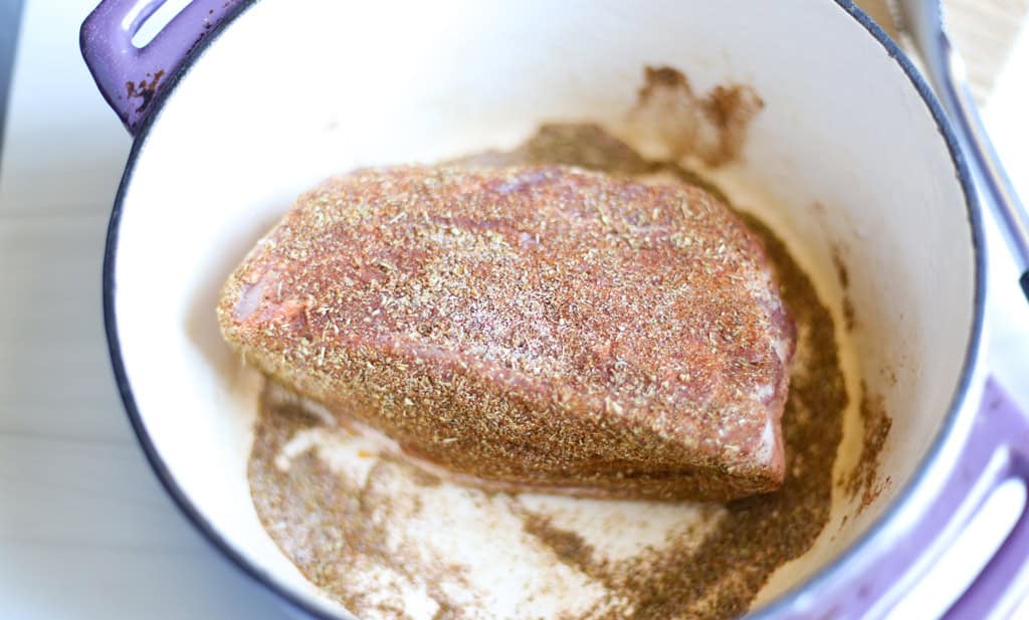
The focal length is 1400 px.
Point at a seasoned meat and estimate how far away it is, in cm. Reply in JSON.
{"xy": [531, 327], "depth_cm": 41.9}
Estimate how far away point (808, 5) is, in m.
0.43
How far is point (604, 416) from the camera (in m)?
0.41
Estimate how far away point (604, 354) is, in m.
0.41
